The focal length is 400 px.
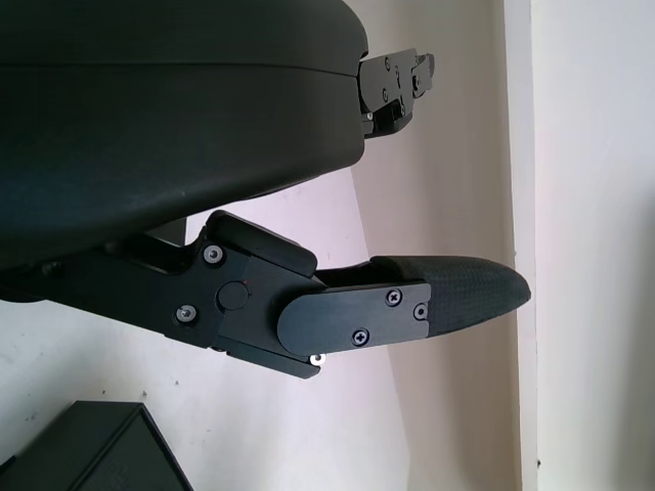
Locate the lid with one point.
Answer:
[91, 449]

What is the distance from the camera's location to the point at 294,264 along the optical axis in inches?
3.14
